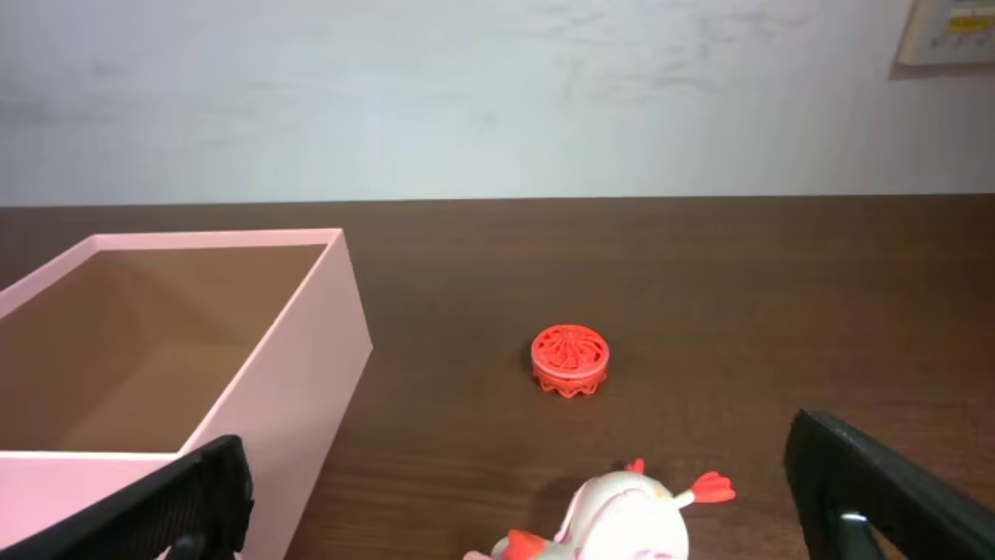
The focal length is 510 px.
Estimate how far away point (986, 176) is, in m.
0.550
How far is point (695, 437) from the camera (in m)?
0.303
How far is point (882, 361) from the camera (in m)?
0.347
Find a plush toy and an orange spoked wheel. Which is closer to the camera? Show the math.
Plush toy: at (624, 523), depth ≈ 21.1 cm
Orange spoked wheel: at (568, 344), depth ≈ 34.8 cm
Comparison: 21.1 < 34.8
Closer to the camera: plush toy
